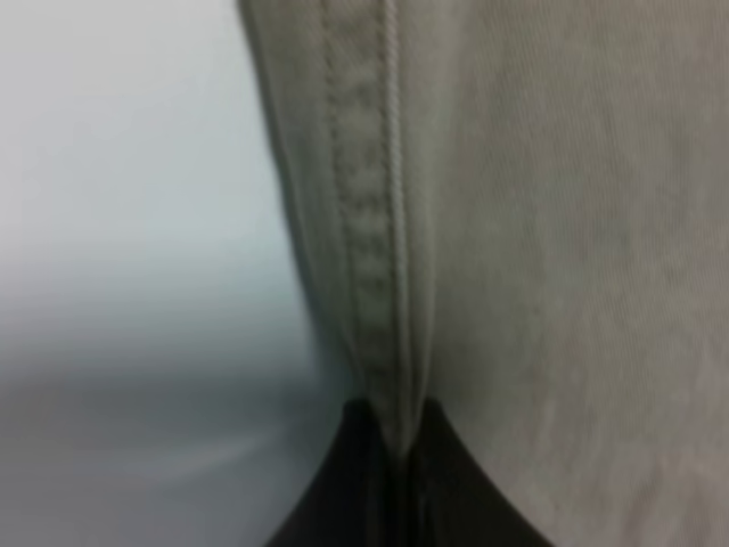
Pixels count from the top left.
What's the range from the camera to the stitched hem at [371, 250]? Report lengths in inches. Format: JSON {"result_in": 4.2}
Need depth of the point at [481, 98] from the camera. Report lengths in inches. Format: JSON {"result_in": 4.0}
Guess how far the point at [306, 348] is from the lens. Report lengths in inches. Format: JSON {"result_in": 4.6}
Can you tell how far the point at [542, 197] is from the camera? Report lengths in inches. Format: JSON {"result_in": 4.3}
